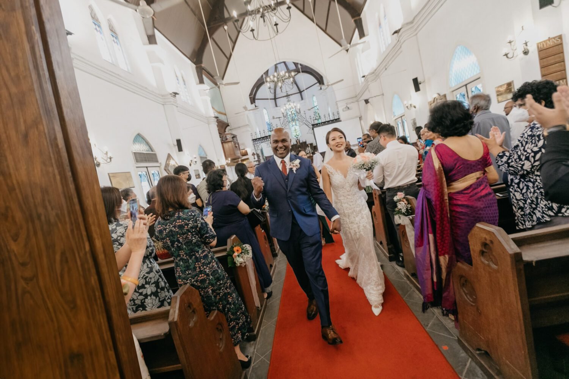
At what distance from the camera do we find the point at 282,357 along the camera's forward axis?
240 centimetres

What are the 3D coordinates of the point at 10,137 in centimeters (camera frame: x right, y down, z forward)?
(-71, -14, 68)

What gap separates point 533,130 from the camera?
1.71 meters

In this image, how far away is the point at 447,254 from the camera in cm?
200

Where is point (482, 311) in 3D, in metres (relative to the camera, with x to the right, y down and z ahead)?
(1.30, 0.80, 1.72)

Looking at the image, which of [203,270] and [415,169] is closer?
[203,270]

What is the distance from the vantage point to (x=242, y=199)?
12.9 feet

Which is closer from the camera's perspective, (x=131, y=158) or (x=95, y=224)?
(x=95, y=224)

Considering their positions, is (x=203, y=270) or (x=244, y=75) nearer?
(x=203, y=270)

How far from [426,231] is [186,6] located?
14.6 meters

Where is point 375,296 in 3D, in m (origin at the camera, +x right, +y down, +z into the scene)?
(0.96, 1.14, 2.75)

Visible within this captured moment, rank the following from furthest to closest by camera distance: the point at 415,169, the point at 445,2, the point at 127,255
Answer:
the point at 445,2 → the point at 415,169 → the point at 127,255

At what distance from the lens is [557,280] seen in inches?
56.8

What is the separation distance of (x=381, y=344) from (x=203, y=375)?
4.95 feet

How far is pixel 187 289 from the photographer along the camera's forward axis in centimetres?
162

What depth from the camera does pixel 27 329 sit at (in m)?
0.71

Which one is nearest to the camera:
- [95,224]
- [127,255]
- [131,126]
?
[95,224]

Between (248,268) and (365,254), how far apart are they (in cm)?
134

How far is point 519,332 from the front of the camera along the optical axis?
142 cm

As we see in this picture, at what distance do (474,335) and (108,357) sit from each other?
2229 mm

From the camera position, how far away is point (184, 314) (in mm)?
1528

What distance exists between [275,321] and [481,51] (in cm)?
756

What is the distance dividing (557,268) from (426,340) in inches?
46.4
